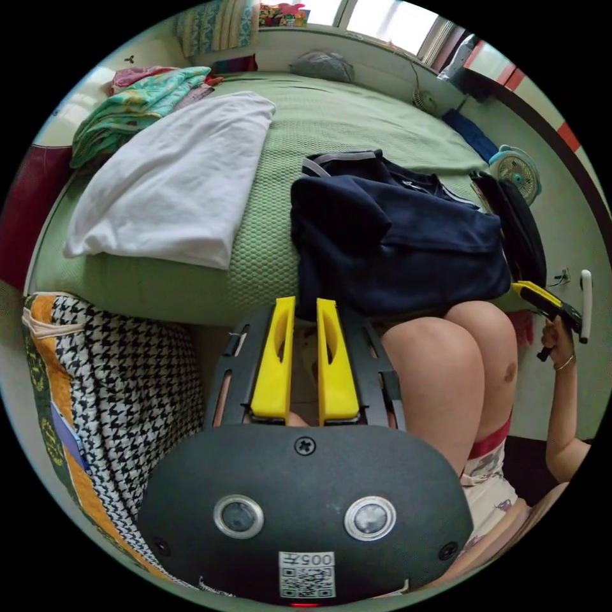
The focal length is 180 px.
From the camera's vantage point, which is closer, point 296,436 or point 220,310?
point 296,436

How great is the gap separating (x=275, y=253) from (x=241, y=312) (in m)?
0.094

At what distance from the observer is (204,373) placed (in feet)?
1.975

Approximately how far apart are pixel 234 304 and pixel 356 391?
21.0 cm

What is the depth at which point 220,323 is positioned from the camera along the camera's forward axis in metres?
0.255

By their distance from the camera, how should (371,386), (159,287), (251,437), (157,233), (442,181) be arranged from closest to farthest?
(251,437) < (371,386) < (157,233) < (159,287) < (442,181)

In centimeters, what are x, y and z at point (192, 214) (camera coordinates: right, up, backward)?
(-15.1, 12.1, -18.1)

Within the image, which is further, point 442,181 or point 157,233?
point 442,181

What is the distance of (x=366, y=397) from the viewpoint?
0.220ft

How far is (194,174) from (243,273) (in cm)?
17.1

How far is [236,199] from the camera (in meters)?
0.201

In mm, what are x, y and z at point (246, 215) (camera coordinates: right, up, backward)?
(-90, 134, -225)

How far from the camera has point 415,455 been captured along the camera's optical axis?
1.67 inches

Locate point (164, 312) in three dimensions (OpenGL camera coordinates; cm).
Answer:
(-22.6, -0.5, -22.4)

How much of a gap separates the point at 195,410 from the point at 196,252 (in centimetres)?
61.4

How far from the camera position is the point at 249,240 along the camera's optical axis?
0.220 meters

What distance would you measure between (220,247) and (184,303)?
105 mm

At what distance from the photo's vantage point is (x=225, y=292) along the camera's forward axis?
0.738 feet

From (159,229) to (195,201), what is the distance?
6.1cm

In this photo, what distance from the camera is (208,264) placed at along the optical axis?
200 mm

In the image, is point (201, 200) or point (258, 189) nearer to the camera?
point (201, 200)

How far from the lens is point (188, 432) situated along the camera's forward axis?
1.441 feet

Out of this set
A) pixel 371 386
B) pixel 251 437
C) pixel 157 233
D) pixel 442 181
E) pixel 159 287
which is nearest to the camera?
pixel 251 437
